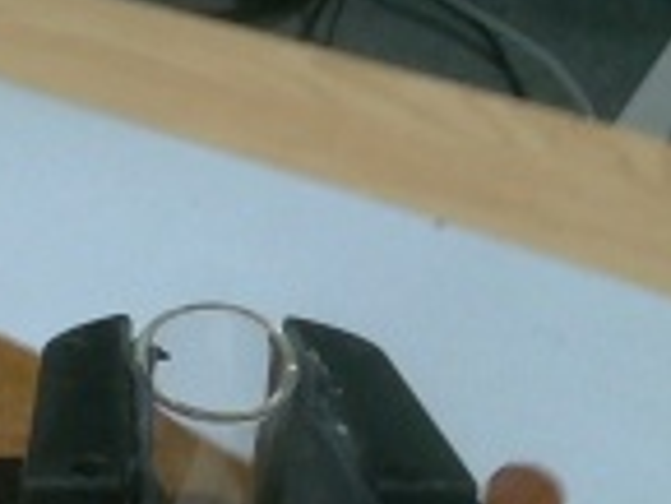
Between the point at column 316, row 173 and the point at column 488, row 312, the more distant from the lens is the point at column 316, row 173.
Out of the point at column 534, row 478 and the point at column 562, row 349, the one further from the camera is the point at column 562, row 349.
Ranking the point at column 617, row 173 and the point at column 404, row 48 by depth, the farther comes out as the point at column 404, row 48.
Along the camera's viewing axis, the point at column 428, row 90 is 383 millimeters out.
